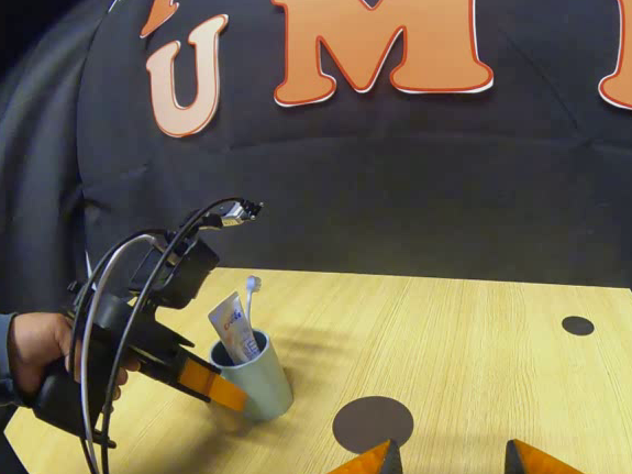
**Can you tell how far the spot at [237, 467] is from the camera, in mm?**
285 millimeters

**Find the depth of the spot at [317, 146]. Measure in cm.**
54.5 centimeters

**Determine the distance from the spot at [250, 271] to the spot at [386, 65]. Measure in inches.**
20.9 inches

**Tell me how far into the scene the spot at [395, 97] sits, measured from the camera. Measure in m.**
0.444 meters

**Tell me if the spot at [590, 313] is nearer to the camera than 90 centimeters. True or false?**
True

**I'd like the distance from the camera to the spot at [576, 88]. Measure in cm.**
31.5 centimeters

